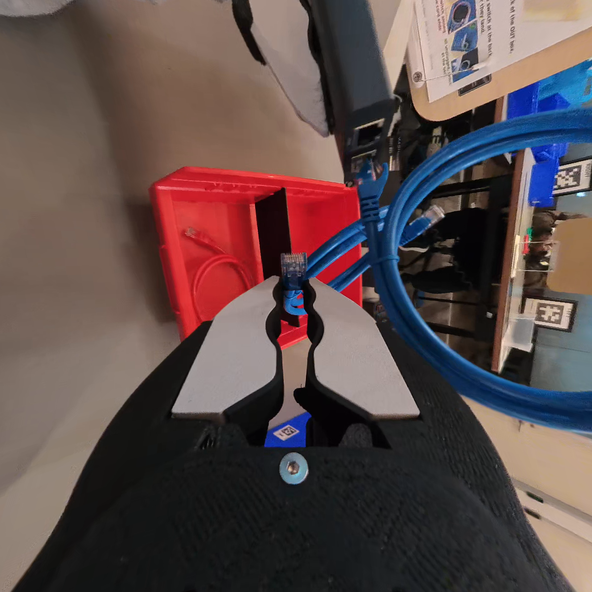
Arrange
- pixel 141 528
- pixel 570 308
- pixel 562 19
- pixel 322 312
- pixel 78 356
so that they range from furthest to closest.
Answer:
pixel 570 308 → pixel 562 19 → pixel 78 356 → pixel 322 312 → pixel 141 528

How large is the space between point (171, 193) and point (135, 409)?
0.275m

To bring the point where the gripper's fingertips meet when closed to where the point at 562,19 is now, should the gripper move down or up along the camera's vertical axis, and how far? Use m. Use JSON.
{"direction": "up", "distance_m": 0.329}

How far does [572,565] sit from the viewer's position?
293.5 centimetres

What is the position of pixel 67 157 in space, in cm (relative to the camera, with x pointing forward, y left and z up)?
(24.5, 22.5, 13.7)

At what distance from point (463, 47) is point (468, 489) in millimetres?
524

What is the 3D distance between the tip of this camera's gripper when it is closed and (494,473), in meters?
0.111

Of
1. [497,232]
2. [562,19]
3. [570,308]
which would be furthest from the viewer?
[570,308]

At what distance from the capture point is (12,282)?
9.02 inches

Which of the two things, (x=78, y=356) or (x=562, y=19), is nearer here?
(x=78, y=356)

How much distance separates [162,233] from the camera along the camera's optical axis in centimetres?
26.9

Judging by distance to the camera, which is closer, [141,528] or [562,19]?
[141,528]

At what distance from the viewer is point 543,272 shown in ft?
4.123

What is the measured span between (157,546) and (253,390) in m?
0.034

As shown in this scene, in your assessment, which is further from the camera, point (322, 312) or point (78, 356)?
point (78, 356)

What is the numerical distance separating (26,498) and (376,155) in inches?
17.07

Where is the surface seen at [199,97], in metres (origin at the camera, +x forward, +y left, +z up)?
(0.321, 0.125, 0.256)

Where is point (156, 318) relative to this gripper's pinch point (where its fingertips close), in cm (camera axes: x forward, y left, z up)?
(17.2, 17.7, -3.6)

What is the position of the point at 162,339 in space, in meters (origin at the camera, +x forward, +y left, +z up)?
(0.324, 0.174, -0.056)

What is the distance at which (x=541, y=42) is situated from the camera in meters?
0.320

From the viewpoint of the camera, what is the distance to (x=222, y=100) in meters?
0.342

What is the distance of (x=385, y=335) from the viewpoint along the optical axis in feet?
0.293

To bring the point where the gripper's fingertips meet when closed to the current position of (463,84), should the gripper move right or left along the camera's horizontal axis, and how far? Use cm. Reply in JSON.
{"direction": "right", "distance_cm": 25.1}

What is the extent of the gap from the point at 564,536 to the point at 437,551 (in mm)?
5143

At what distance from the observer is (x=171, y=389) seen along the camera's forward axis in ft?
0.229

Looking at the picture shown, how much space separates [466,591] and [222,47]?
1.627 feet

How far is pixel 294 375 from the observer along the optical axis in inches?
19.76
